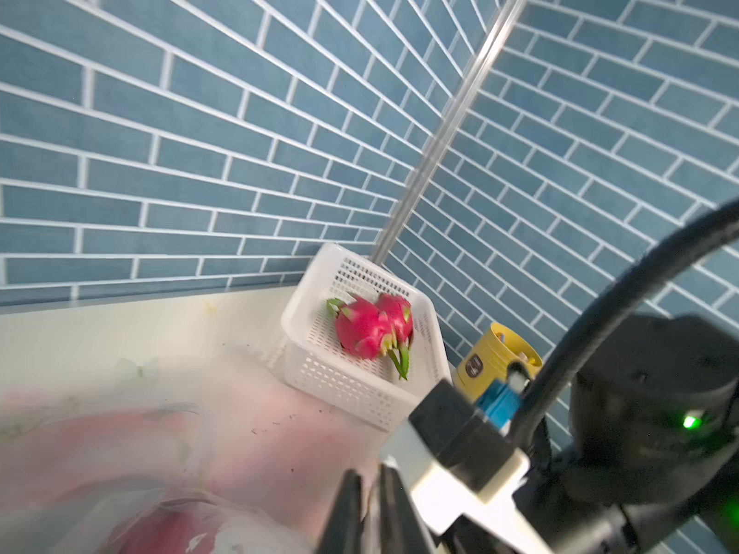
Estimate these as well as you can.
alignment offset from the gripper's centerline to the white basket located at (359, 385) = 0.014 meters to the left and 0.196 meters down
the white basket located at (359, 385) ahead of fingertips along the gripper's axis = 0.254 meters
